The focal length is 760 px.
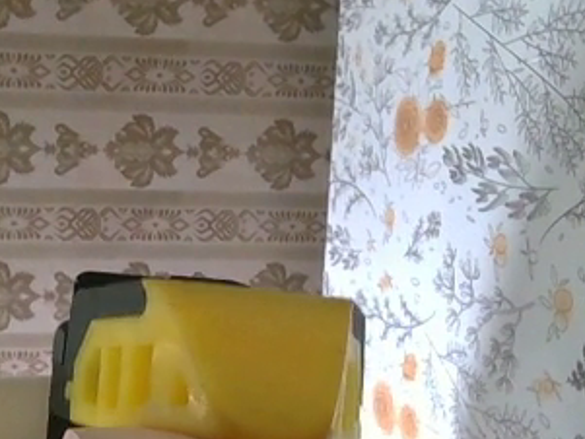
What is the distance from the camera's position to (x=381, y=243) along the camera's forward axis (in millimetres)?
577

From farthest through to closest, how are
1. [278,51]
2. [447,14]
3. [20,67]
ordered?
[278,51] → [20,67] → [447,14]

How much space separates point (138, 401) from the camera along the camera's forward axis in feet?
0.392

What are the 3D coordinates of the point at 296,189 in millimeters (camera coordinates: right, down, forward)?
(2, -29, 761)

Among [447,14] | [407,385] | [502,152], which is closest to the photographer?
[502,152]

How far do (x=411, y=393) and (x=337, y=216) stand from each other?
185 mm

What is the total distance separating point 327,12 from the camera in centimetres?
74.5

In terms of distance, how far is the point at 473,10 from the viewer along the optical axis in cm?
45.8

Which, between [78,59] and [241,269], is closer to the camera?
[78,59]

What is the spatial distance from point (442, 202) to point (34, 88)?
391mm

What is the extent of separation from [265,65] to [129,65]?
0.130 m

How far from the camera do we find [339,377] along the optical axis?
0.113 metres

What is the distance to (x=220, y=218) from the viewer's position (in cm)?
74.3

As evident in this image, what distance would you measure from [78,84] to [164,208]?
5.60 inches

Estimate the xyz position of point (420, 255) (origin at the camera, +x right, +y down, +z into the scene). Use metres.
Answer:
(0.082, 0.024, 0.516)

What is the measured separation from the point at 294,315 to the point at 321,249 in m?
0.661

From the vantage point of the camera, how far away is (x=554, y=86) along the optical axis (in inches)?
15.28

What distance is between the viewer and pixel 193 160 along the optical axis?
727 mm

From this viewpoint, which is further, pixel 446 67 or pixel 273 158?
pixel 273 158

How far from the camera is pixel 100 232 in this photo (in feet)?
2.331

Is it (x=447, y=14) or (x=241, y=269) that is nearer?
(x=447, y=14)

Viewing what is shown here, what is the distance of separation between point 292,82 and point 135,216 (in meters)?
0.199

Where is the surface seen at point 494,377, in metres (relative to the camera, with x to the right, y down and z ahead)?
(0.108, 0.086, 0.432)
